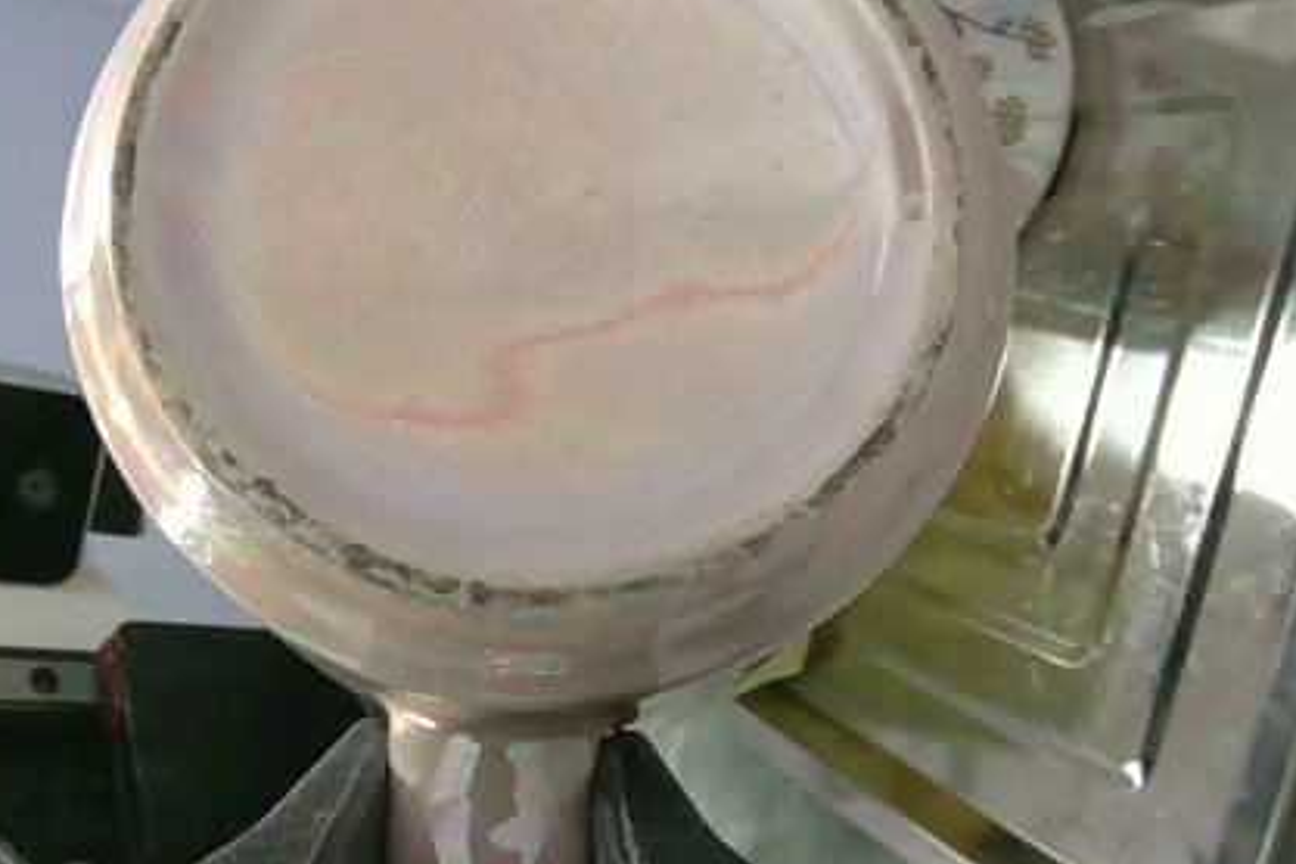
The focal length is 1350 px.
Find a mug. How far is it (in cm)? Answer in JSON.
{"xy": [539, 222], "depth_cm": 11.1}
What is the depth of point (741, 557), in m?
0.106
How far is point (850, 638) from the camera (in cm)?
40.2
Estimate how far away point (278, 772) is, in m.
0.261
